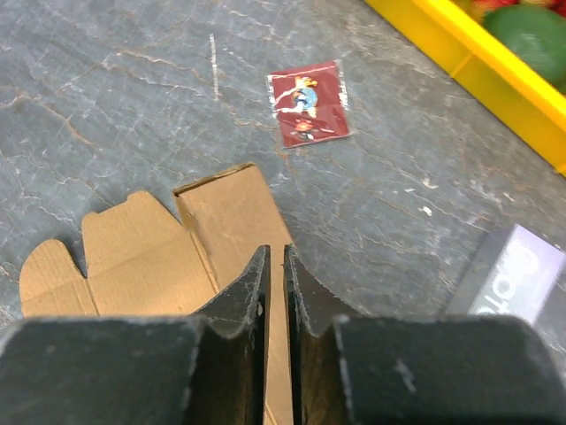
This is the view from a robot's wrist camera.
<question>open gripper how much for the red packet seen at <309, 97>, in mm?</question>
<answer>67 millimeters</answer>
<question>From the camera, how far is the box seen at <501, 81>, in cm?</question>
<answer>27.6 centimeters</answer>
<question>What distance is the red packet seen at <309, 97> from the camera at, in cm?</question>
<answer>30.6 centimeters</answer>
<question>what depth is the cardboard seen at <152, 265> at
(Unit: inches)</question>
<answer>11.0 inches</answer>
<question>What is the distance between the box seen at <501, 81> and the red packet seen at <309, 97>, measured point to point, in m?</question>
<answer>0.156 meters</answer>
